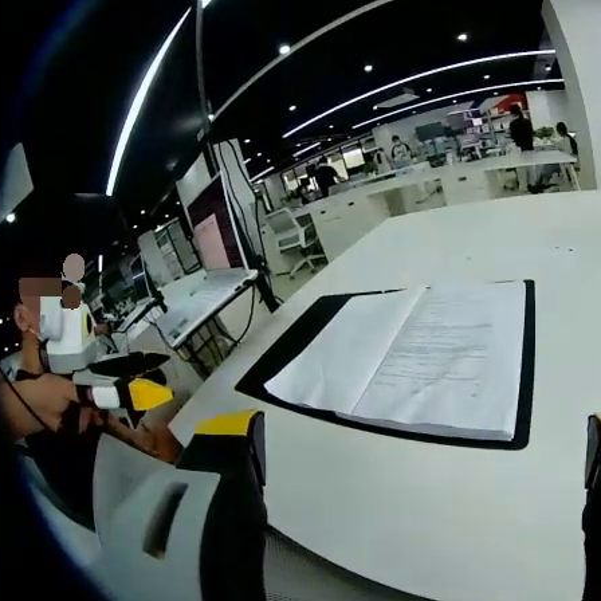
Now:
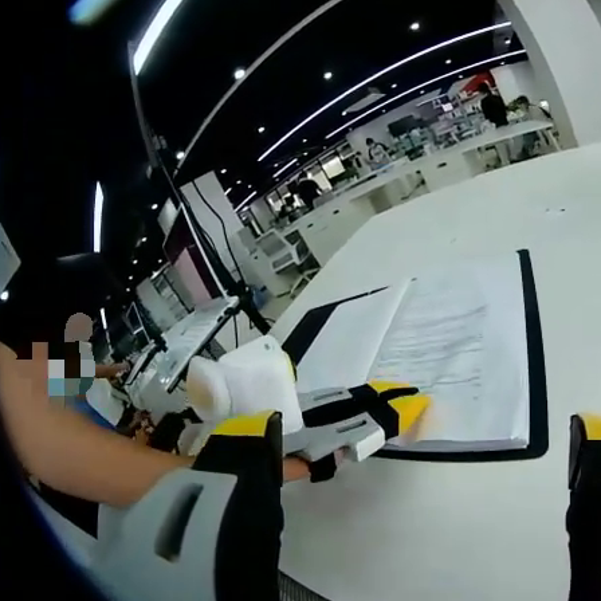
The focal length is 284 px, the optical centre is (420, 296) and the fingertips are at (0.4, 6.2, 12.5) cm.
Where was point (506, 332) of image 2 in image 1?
[506, 347]
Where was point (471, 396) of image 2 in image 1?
[470, 393]
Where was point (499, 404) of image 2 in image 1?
[494, 403]
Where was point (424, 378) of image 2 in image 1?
[431, 372]
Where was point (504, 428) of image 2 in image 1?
[497, 422]
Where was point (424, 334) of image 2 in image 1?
[434, 336]
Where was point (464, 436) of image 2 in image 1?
[463, 424]
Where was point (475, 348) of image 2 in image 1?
[478, 355]
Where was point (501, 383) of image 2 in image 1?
[497, 386]
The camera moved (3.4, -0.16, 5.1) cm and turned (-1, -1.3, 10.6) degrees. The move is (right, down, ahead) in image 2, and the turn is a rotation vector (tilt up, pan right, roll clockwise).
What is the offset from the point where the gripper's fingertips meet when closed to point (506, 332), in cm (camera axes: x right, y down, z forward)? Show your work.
Same point in image 1: (506, 347)
Lens distortion: too large to triangulate
Depth by eye: about 28.3 cm
Right of the camera: about 8.9 cm
Down from the camera: about 3.7 cm
From the fingertips = (right, down, depth) - fingertips = (8.9, 3.7, 28.3) - (0.4, 6.2, 12.5) = (8.5, -2.5, 15.8) cm
Is that point where the fingertips would close? no
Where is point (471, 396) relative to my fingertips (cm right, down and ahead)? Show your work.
Same point in image 1: (470, 393)
Lens distortion: too large to triangulate
Depth by eye: about 23.7 cm
Right of the camera: about 4.5 cm
Down from the camera: about 8.9 cm
From the fingertips = (right, down, depth) - fingertips = (4.5, 8.9, 23.7) - (0.4, 6.2, 12.5) = (4.1, 2.7, 11.2) cm
Is that point where the fingertips would close? no
